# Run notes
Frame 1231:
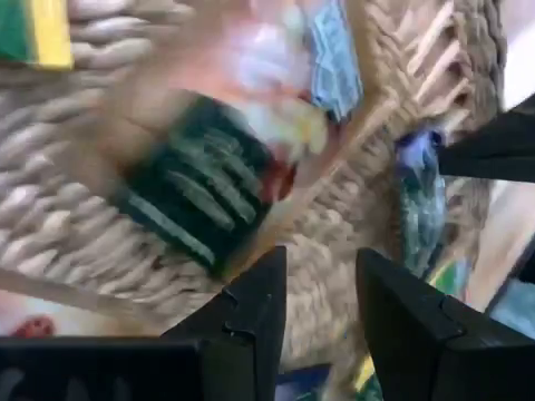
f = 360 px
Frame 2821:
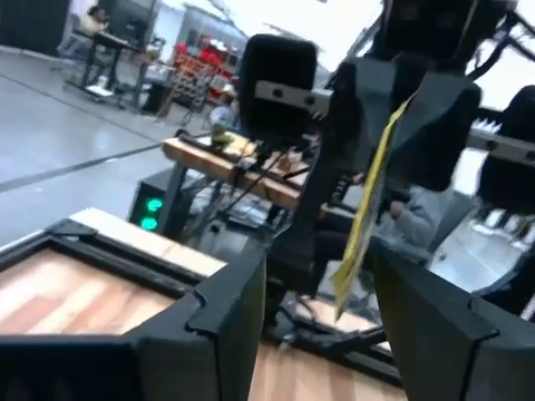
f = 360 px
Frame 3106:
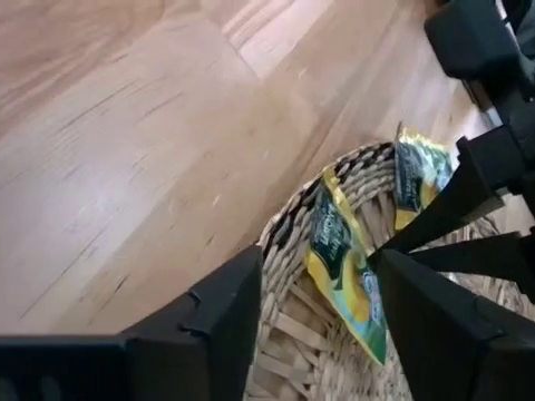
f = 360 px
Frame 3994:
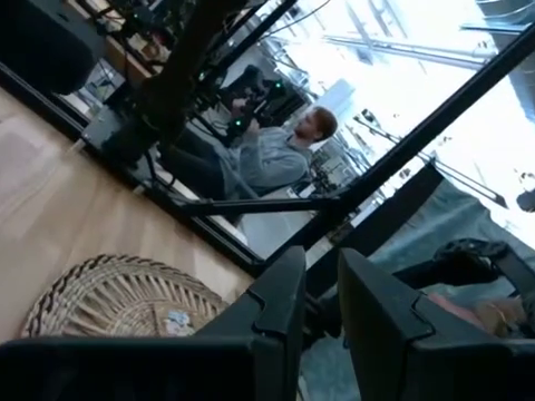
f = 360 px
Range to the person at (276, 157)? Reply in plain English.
Somewhere near 216.5 centimetres.

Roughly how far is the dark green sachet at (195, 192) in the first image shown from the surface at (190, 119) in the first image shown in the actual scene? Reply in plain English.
Looks like 1.7 centimetres.

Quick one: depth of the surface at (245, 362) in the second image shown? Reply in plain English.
Roughly 7.9 centimetres.

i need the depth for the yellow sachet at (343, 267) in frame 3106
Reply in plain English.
The depth is 16.6 centimetres.

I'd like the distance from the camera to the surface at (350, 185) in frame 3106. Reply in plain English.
Its depth is about 18.3 centimetres.

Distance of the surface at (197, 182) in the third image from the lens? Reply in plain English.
It's 13.8 centimetres away.

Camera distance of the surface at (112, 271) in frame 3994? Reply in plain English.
Close to 39.4 centimetres.

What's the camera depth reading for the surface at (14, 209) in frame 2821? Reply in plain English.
Around 234.6 centimetres.

